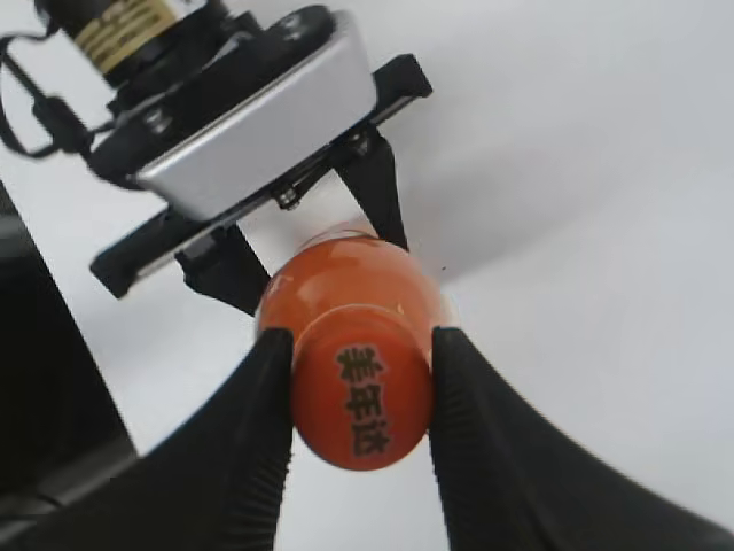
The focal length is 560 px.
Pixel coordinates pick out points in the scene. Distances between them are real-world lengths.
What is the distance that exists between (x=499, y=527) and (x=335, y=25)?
0.445 ft

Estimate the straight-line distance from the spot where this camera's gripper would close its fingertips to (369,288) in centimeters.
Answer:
3.3

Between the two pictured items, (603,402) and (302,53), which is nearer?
(302,53)

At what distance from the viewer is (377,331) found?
11.4 centimetres

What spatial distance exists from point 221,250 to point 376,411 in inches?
6.09

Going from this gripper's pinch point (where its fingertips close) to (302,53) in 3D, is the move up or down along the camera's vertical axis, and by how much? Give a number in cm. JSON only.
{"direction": "up", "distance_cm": 8.1}

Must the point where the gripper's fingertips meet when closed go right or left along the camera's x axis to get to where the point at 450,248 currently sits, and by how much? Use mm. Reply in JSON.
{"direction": "right", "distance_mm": 51}

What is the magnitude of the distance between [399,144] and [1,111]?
20.4 centimetres

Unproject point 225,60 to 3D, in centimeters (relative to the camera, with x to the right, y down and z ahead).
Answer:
(-4.2, -5.6, 16.4)

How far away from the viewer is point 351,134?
9.46 inches

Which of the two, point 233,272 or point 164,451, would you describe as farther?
point 233,272

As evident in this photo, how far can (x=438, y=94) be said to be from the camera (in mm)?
343

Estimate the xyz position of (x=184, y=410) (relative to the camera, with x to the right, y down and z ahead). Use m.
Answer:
(-0.116, 0.097, 0.353)

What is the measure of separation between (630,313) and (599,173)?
89mm

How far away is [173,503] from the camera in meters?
0.06

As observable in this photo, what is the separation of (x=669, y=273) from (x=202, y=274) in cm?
28.0

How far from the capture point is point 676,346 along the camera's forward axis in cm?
35.6

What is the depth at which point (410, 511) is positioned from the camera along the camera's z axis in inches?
14.19

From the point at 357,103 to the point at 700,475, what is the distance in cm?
34.6

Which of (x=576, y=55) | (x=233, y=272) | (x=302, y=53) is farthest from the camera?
(x=576, y=55)

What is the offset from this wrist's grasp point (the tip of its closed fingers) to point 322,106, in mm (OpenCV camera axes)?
(-12, -68, 39)

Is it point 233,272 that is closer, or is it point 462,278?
point 233,272

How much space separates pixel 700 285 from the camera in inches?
13.90

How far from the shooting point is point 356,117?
0.17 metres

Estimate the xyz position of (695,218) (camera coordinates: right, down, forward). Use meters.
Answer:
(0.201, -0.022, 0.350)

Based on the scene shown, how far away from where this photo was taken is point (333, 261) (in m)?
0.16

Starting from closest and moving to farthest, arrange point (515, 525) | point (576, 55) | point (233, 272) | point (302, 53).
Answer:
point (515, 525) → point (302, 53) → point (233, 272) → point (576, 55)
